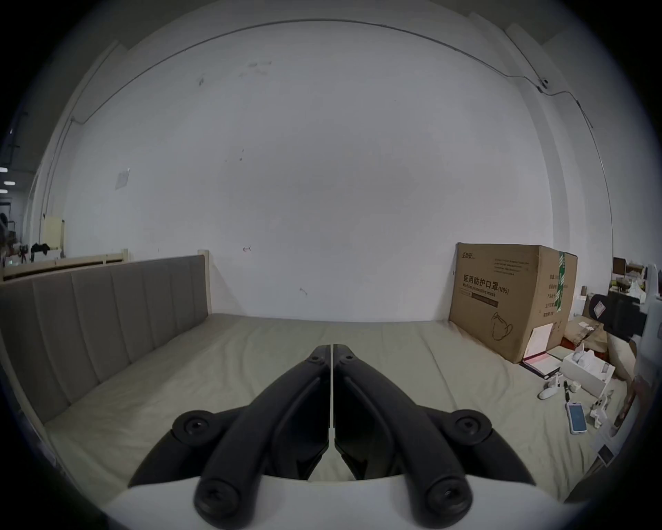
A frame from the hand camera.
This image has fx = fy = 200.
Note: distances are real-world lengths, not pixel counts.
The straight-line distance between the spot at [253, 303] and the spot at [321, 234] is 0.550 meters.
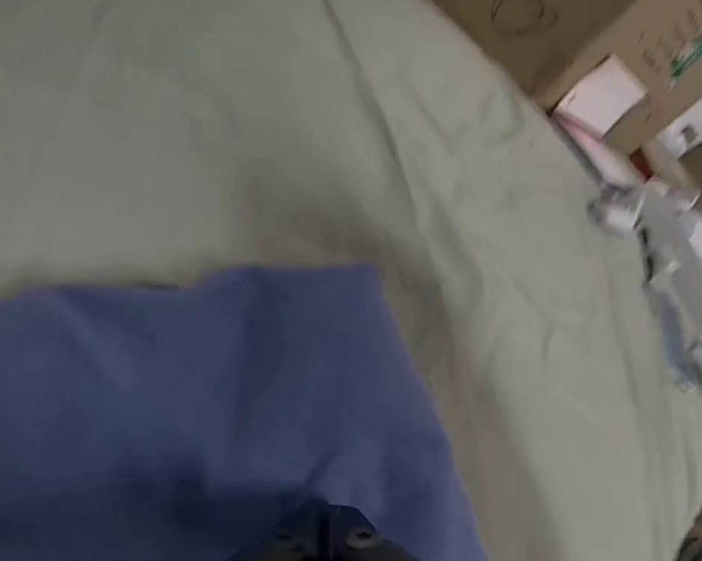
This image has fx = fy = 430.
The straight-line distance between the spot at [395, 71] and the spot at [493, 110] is 0.155 meters.
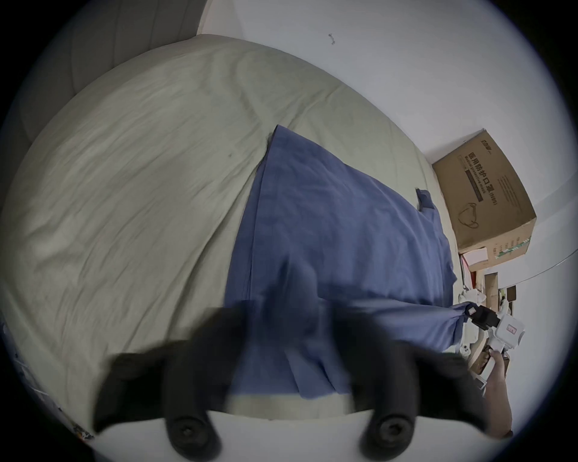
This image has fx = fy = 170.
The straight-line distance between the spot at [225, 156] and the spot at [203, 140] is 0.038 meters.
